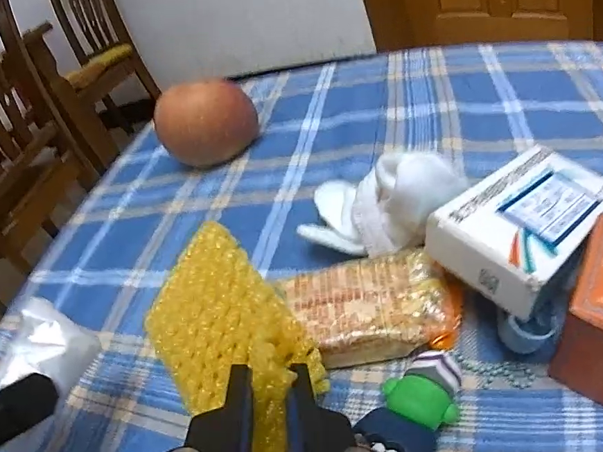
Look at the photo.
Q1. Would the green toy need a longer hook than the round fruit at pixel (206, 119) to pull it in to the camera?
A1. No.

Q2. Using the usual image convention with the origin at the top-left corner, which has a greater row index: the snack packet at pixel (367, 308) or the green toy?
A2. The green toy.

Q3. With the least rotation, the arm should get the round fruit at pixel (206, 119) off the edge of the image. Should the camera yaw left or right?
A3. Right.

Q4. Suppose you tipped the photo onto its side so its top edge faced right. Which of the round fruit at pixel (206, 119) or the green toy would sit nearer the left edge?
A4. The green toy.

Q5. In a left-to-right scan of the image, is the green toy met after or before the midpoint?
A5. After.

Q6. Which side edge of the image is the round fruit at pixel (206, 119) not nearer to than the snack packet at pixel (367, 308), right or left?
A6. Right.

